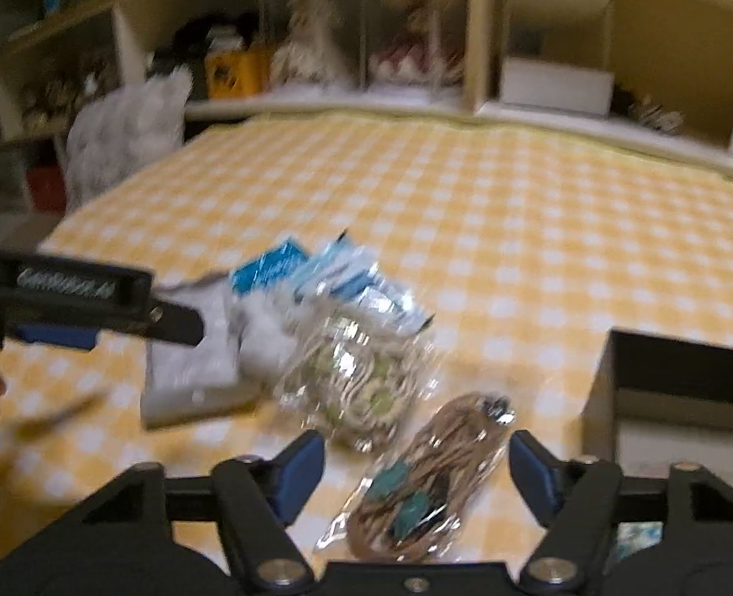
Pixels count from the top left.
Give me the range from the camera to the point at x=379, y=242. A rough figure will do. about 41 centimeters
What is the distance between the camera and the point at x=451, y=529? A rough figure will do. about 21 centimeters
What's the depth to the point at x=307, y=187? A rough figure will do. about 49 centimeters
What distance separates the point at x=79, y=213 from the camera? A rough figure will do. about 47 centimeters
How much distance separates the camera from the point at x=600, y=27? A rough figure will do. about 59 centimeters
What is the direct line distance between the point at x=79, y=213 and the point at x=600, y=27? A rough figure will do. about 80 centimeters
